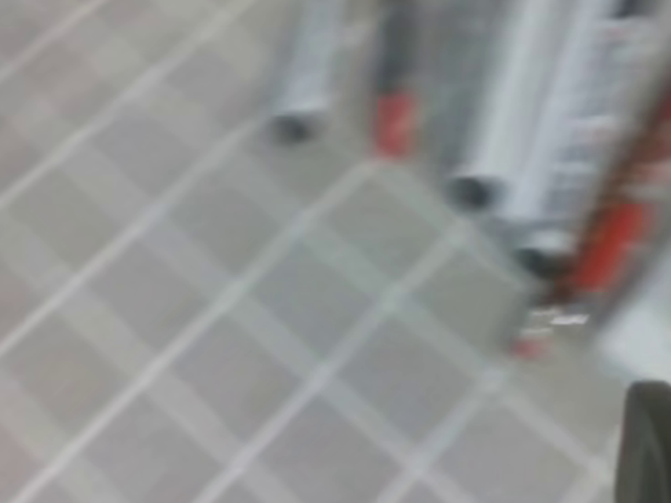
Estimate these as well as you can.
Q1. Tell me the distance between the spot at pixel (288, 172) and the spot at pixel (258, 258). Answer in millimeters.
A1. 37 millimeters

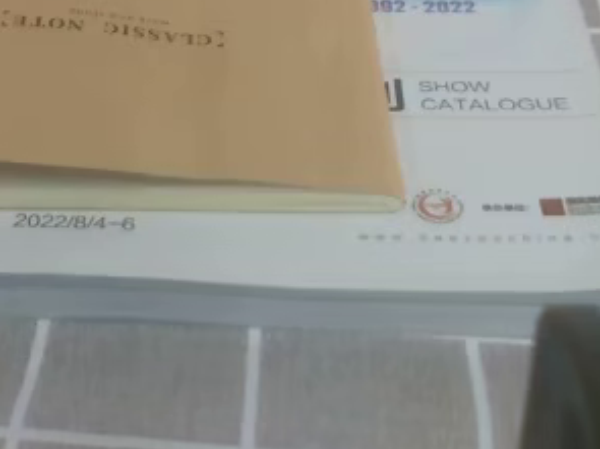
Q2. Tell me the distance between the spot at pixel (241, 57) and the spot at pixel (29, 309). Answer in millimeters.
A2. 84 millimeters

